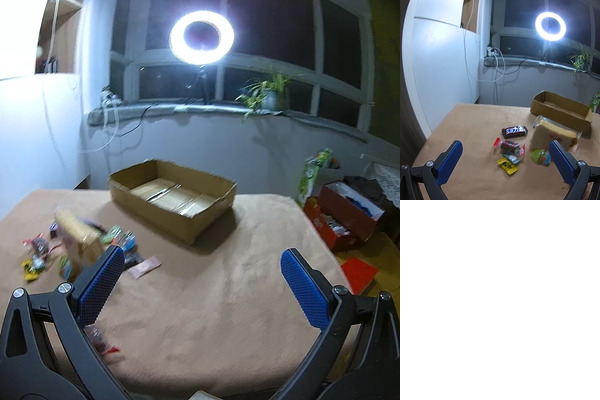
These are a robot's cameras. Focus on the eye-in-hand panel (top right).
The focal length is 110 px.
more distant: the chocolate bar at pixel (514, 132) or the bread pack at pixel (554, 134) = chocolate bar
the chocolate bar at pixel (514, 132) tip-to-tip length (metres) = 0.082
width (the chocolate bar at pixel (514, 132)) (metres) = 0.034
